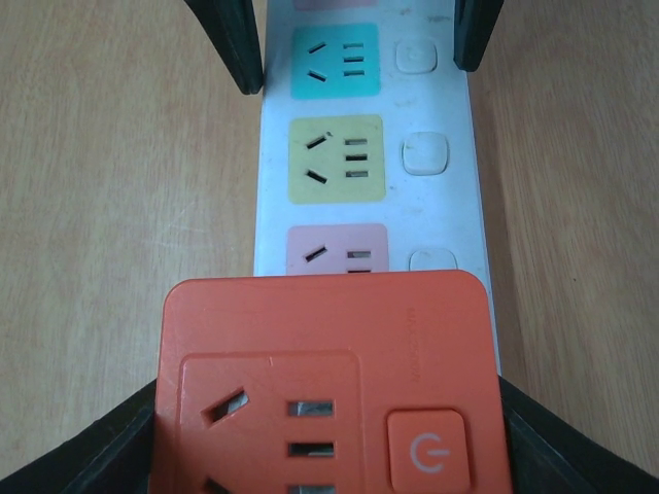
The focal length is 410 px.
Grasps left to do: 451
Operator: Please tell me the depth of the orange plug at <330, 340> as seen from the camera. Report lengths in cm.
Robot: 7.1cm
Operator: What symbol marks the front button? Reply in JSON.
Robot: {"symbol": "power"}
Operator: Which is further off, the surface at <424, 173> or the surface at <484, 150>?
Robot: the surface at <484, 150>
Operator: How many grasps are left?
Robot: There are 451 grasps left.
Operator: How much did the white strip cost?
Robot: I can't tell its price from the photo.
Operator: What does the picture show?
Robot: A gripper's view of an orange-red socket block in front of a white power strip with colored outlets, on a wood-grain surface.
